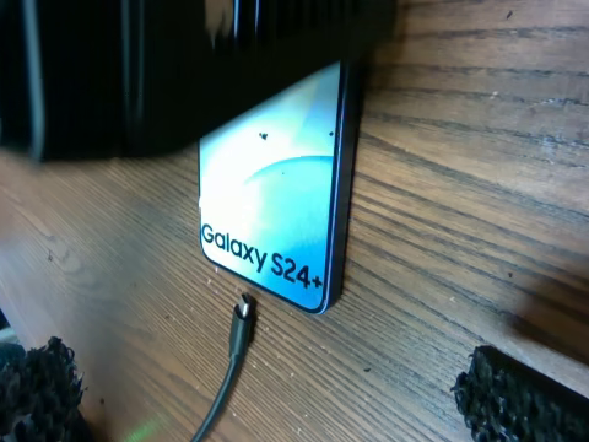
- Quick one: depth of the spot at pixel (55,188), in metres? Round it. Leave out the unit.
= 0.33
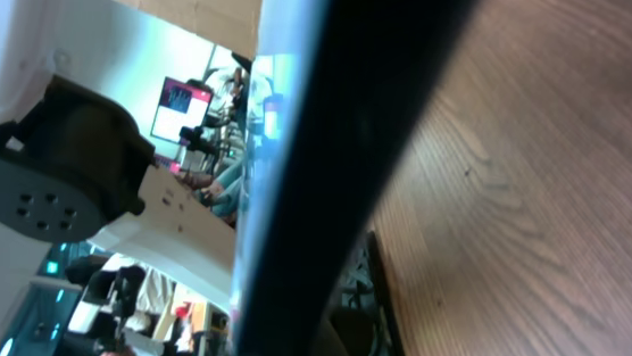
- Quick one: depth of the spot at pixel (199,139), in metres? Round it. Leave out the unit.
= 2.47
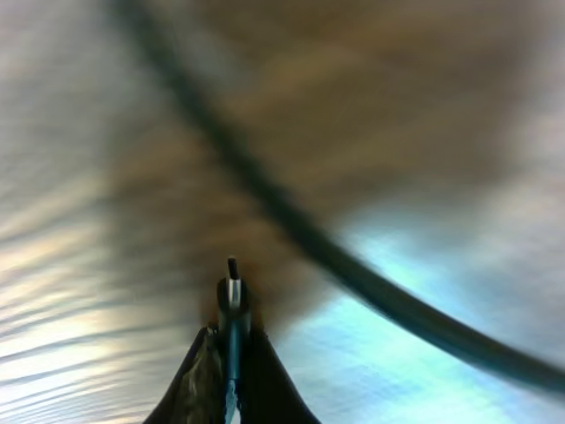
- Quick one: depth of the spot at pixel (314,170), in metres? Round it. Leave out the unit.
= 0.08
